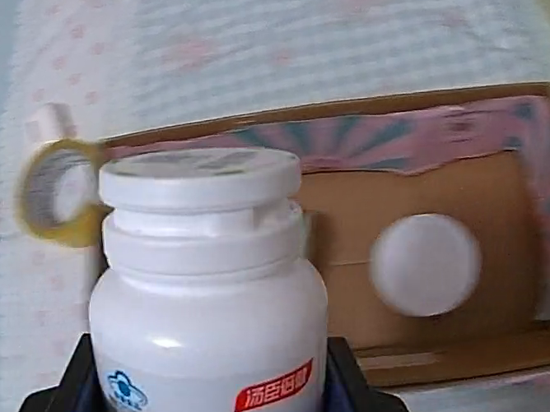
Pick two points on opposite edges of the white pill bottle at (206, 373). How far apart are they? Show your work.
Physical size ≈ 4.3 cm
Endpoints: (98, 373), (323, 373)
Size in the image = 323 - 98 = 225 px
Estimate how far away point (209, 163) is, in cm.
9.1
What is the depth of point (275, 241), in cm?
8.5
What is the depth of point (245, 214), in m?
0.08
